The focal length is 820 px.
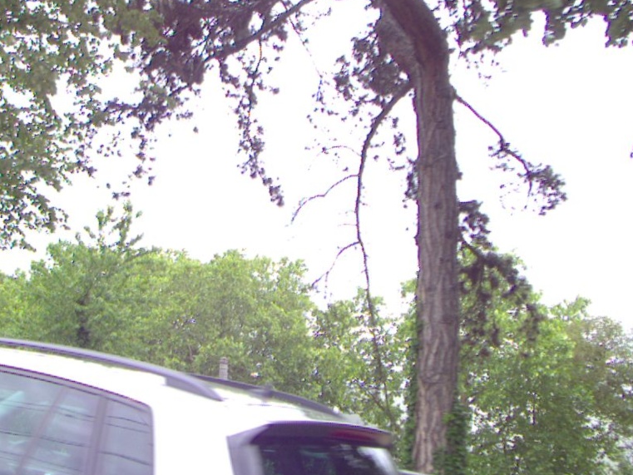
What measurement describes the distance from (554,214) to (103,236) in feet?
50.0

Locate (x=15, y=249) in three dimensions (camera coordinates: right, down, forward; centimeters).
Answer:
(-548, 15, 1448)

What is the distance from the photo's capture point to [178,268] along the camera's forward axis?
59.0 m

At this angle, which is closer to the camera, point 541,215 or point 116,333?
point 541,215

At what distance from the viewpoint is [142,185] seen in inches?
611

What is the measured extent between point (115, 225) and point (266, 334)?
28.3 meters

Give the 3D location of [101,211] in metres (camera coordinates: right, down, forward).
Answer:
(-6.43, -0.79, 24.24)

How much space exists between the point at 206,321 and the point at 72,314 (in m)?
30.1

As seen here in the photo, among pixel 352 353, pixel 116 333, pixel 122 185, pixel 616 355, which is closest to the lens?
pixel 122 185

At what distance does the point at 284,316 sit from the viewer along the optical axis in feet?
180

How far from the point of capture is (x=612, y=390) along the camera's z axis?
3717 cm

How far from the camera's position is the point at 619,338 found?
39.2 meters

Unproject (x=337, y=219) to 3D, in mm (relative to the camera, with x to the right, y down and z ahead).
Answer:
(291, -267, 13513)

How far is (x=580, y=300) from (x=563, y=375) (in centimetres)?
998

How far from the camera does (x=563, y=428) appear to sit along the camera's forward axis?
38.9m

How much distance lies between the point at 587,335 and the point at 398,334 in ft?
38.3

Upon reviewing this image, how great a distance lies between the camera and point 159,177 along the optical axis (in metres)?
15.4

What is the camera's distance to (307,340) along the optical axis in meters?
52.3

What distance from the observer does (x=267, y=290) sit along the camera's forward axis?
188 feet

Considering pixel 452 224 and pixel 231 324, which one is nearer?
pixel 452 224

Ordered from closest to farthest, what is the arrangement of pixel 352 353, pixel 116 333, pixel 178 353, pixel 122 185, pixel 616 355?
pixel 122 185 < pixel 116 333 < pixel 616 355 < pixel 352 353 < pixel 178 353

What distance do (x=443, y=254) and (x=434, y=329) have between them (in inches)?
35.3

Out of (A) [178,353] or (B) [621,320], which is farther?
(A) [178,353]
